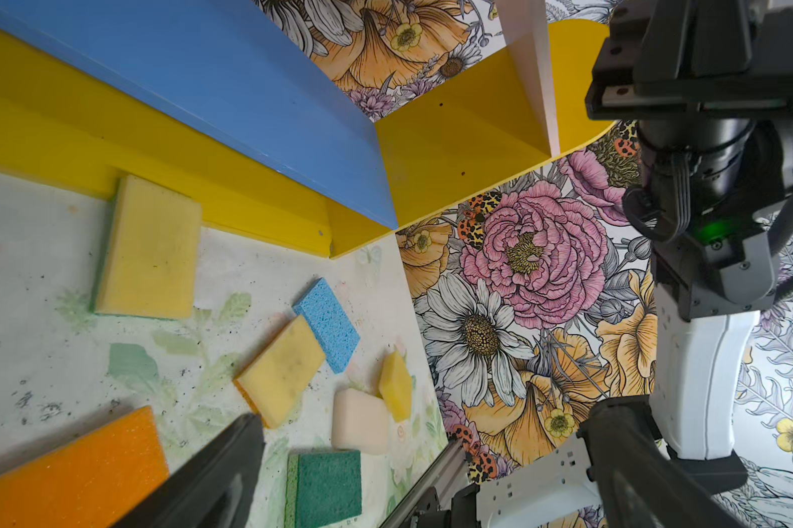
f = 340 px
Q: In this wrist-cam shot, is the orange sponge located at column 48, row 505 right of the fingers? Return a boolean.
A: False
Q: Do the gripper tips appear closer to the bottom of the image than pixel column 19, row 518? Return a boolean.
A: False
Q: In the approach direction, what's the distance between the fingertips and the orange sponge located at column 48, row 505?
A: 6.0 centimetres
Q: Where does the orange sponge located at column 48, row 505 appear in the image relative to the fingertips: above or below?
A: Below
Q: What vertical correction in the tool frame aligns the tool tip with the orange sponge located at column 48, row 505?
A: 14.4 centimetres down
